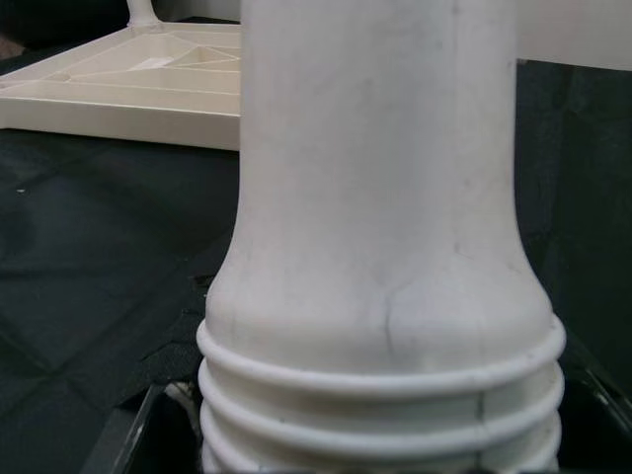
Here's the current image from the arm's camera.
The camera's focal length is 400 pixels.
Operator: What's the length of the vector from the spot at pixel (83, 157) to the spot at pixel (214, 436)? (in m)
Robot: 0.375 metres
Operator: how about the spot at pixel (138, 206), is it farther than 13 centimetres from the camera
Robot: yep
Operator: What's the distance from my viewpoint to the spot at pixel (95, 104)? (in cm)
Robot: 36.9 centimetres
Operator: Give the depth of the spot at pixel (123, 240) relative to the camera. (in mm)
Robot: 268 millimetres
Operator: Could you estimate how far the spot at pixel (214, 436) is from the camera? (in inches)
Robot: 2.4 inches
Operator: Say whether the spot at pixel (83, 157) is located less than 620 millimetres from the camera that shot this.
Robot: yep
